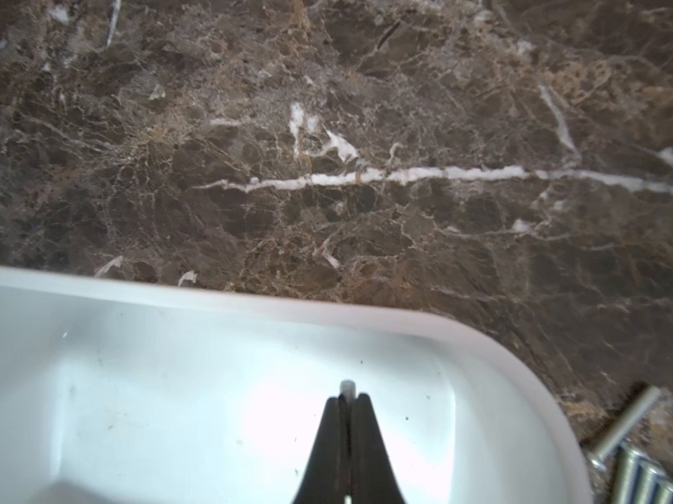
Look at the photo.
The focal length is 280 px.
<question>how far is the spot at (321, 166) from the spot at (255, 67) in real life
a) 6.5 centimeters
b) 25.9 centimeters
c) 51.7 centimeters
d) 13.0 centimeters</question>
<answer>a)</answer>
<question>Tell me how far into the scene the spot at (321, 166) sits, measured from the camera.
a) 15.2 centimeters
b) 7.9 centimeters</question>
<answer>a)</answer>
<question>which one is more distant the spot at (616, 132) or the spot at (96, 138)
a) the spot at (96, 138)
b) the spot at (616, 132)</question>
<answer>a)</answer>
<question>How much deeper does the spot at (80, 429) sit in the image than the spot at (620, 78)?
a) 7.3 centimeters
b) 34.4 centimeters
c) 15.8 centimeters
d) 3.3 centimeters</question>
<answer>d)</answer>
<question>Please compute the straight-line distance between the spot at (96, 138) and the spot at (616, 132).
a) 17.6 centimeters
b) 27.9 centimeters
c) 11.0 centimeters
d) 44.4 centimeters</question>
<answer>b)</answer>
